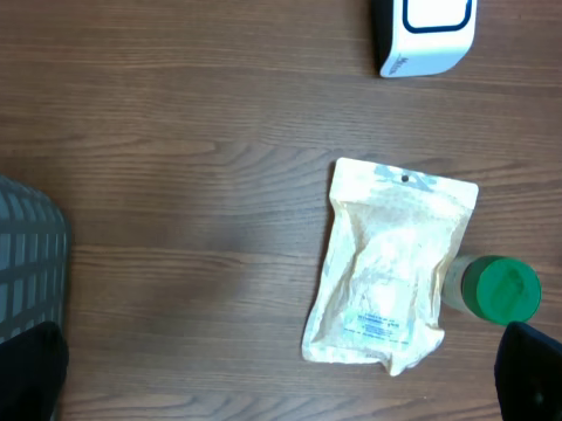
Query: To pick up the packet, how wide is it across? Use cm. Number only.
Result: 13.0
Query: What's the overall length of the packet? Use cm. Number only.
Result: 21.7
Query: In this image, which is closer: the green-lidded jar or the packet?
Result: green-lidded jar
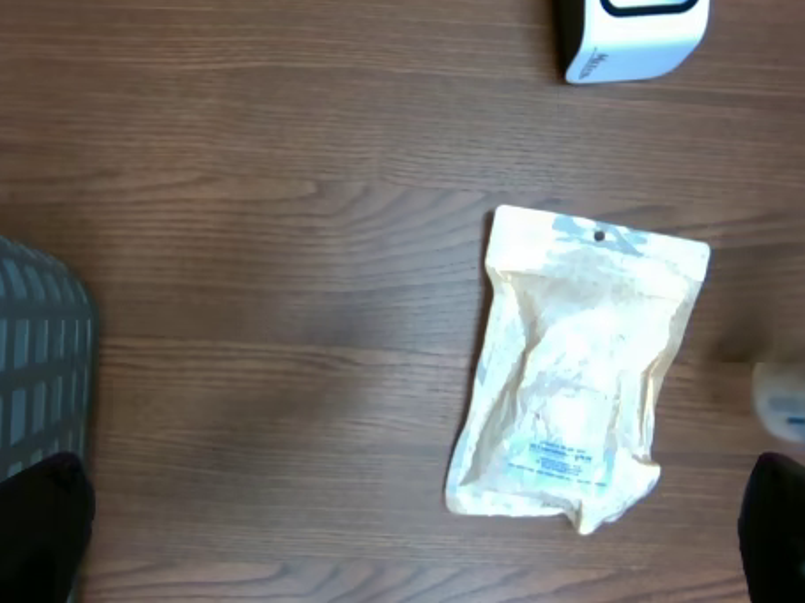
Query: To pick up the bag, how wide is it across? Use cm. Number only.
Result: 13.2
Query: What's the overall length of the bag? Use cm. Number only.
Result: 21.6
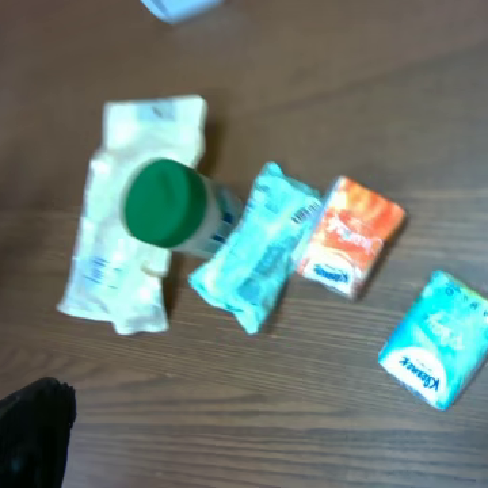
Query: To pick up the green-lidded jar, how wide is it across? Use cm. Number only.
Result: 6.0
Query: What's the overall length of the green-lidded jar? Use cm. Number only.
Result: 8.7
